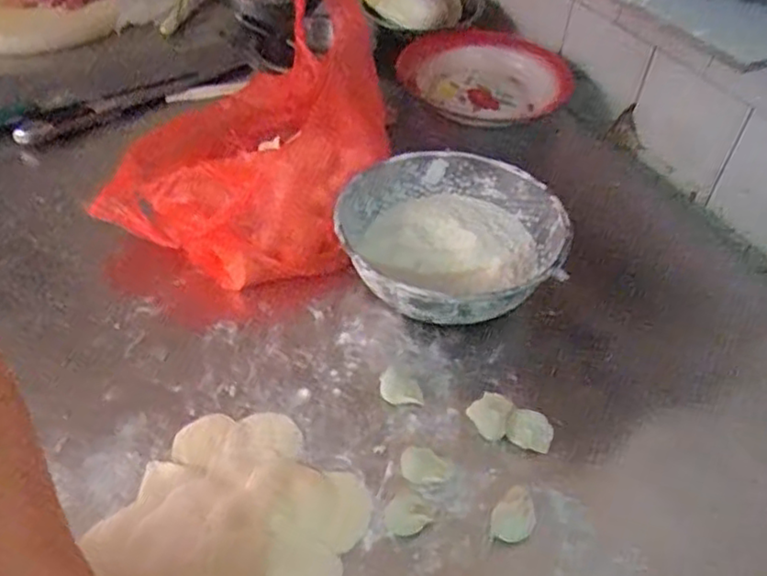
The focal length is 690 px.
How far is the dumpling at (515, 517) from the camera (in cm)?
53.7
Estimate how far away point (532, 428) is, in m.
0.576
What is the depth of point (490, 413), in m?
0.577
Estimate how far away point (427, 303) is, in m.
0.664
